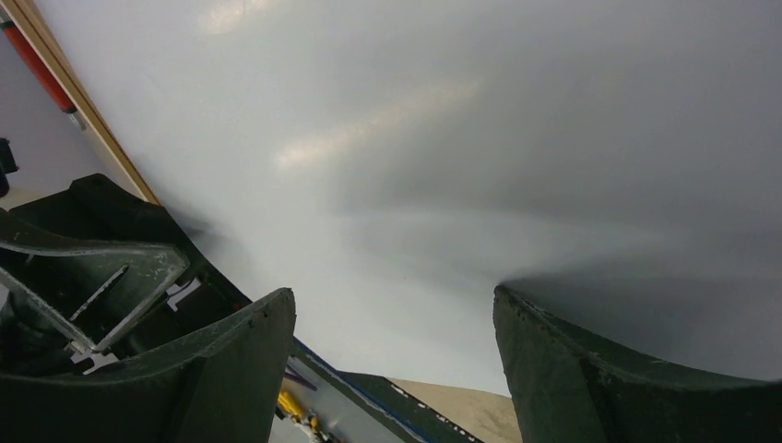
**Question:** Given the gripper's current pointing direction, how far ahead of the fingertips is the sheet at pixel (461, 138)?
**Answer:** 1.6 cm

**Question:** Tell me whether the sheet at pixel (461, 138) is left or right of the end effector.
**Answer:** right

